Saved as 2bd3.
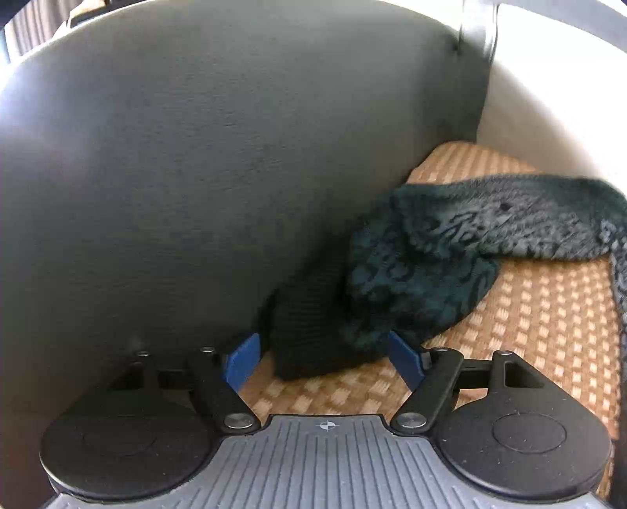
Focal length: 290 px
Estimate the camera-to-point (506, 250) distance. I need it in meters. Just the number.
0.224
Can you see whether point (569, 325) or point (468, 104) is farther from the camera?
point (468, 104)
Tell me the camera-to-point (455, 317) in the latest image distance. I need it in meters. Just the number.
0.186
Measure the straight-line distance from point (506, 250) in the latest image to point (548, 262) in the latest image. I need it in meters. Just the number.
0.056
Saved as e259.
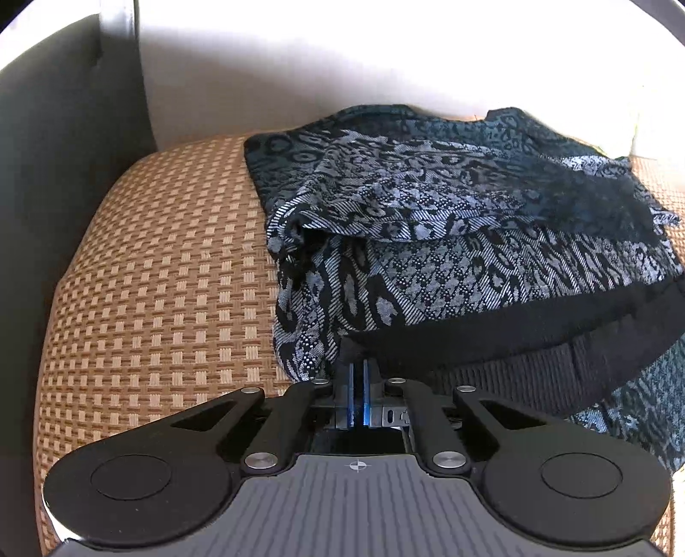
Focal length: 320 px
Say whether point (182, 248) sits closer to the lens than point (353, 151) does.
yes
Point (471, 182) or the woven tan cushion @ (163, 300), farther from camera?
point (471, 182)
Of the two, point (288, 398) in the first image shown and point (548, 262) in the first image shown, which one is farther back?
point (548, 262) in the first image shown
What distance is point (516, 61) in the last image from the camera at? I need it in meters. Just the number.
0.308
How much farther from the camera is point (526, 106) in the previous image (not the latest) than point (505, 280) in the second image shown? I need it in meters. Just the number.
0.147
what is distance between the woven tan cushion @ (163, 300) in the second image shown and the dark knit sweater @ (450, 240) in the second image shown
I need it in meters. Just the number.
0.224
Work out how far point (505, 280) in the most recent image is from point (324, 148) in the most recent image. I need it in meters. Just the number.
0.212
